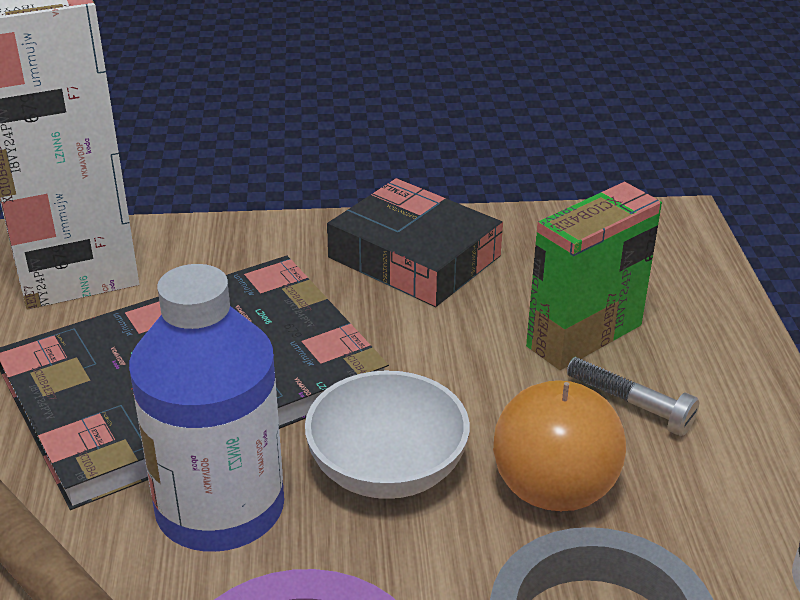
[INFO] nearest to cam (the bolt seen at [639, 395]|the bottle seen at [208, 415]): the bottle
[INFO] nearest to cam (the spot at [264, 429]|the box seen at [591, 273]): the spot at [264, 429]
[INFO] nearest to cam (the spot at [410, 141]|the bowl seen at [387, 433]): the bowl seen at [387, 433]
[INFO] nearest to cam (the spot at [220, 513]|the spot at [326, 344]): the spot at [220, 513]
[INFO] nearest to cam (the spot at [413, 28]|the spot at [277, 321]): the spot at [277, 321]
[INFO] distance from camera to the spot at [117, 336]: 658 millimeters
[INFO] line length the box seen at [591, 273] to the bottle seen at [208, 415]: 239 millimeters
